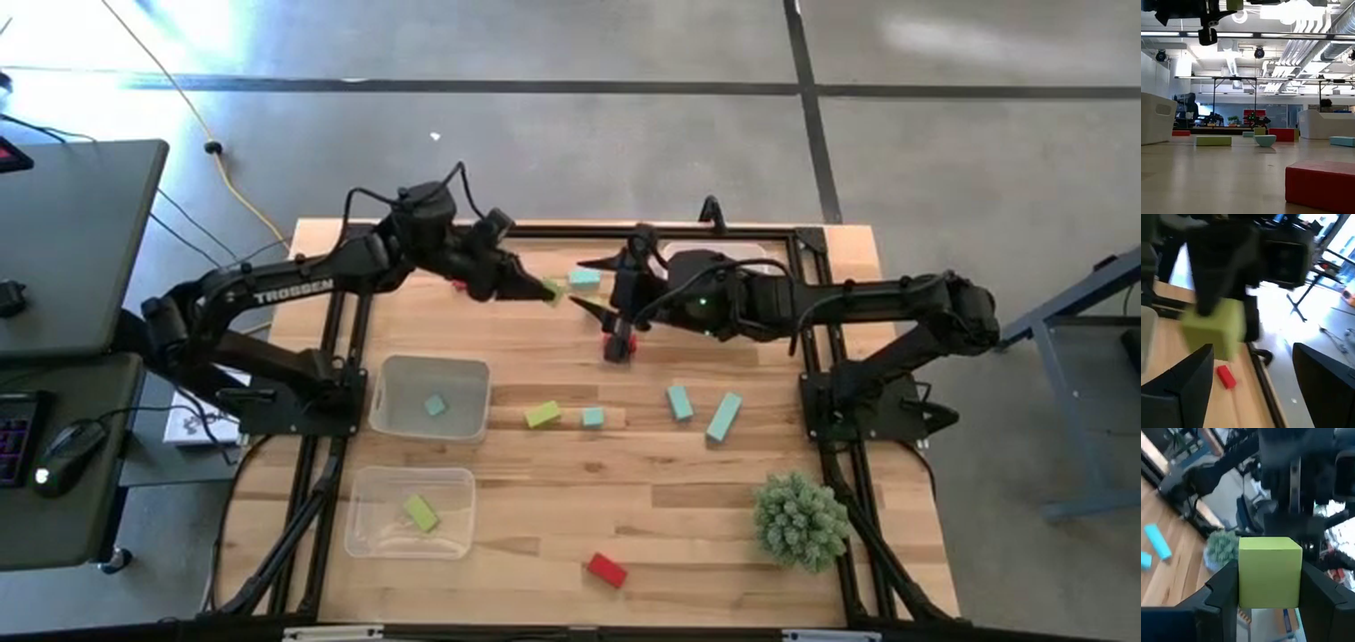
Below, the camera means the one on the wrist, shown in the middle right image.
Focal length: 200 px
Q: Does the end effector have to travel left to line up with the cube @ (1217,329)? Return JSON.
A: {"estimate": true}
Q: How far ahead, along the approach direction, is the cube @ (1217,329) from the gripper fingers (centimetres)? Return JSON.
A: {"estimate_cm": 1.1}
